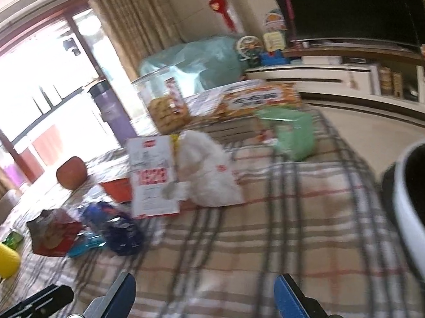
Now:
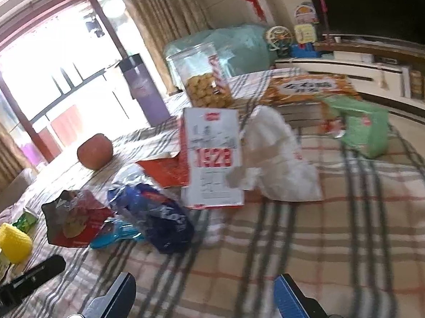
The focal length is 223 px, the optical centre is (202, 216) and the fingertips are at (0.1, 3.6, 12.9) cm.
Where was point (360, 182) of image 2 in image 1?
[279, 184]
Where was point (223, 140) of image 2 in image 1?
[159, 161]
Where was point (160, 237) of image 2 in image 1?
[115, 242]
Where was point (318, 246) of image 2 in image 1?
[237, 241]
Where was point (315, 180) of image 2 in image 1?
[233, 187]
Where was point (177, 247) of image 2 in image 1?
[131, 250]
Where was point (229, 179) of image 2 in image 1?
[164, 193]
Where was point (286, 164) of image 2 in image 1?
[206, 176]
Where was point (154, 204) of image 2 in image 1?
[110, 217]
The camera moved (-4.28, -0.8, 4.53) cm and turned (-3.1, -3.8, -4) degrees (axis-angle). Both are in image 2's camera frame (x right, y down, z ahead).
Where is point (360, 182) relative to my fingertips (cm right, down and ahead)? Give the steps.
Match in image 1: (279, 184)
Lens distortion: too large to triangulate
Estimated depth ≈ 15.2 cm
Right of the camera ≈ 13.3 cm
Down from the camera ≈ -2.9 cm
From the fingertips = (right, down, depth) − fingertips = (13.3, -2.9, 15.2) − (0.1, 3.6, 12.9) = (13.2, -6.5, 2.3) cm
Is that point where the fingertips would close? no
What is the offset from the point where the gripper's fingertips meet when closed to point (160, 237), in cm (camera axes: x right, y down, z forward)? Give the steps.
Match in image 1: (115, 242)
Lens distortion: too large to triangulate
Estimated depth ≈ 18.4 cm
Right of the camera = (x − centre x) × depth / focal length = (160 − 202) × 18.4 / 223 = -3.5 cm
Down from the camera = (y − centre y) × depth / focal length = (237 − 216) × 18.4 / 223 = 1.7 cm
From the fingertips = (right, down, depth) − fingertips = (-3.5, 1.7, 18.4) − (0.1, 3.6, 12.9) = (-3.6, -1.9, 5.5) cm
Is that point where the fingertips would close? no
